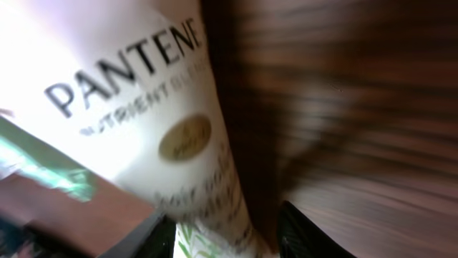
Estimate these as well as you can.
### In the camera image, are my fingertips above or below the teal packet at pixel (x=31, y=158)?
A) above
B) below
B)

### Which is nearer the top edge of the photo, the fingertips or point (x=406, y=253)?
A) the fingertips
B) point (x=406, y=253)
A)

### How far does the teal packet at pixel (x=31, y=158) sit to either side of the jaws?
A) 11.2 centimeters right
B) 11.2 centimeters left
B)

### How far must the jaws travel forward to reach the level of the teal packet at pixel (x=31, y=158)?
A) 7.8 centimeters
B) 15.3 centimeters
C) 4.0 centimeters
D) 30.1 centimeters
C)

